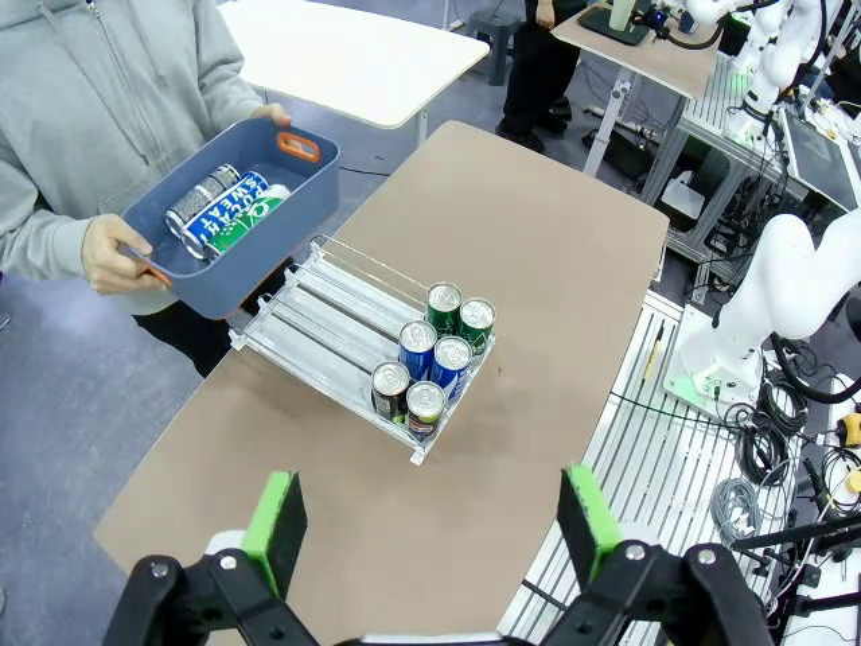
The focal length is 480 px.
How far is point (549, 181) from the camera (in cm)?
104.4
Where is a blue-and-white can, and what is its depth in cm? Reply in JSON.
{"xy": [237, 198], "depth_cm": 64.0}
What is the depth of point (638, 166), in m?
2.45
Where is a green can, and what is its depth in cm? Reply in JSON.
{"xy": [476, 310], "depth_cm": 68.8}
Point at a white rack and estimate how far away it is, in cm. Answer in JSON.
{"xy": [339, 312], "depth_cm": 82.8}
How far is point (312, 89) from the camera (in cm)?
119.3
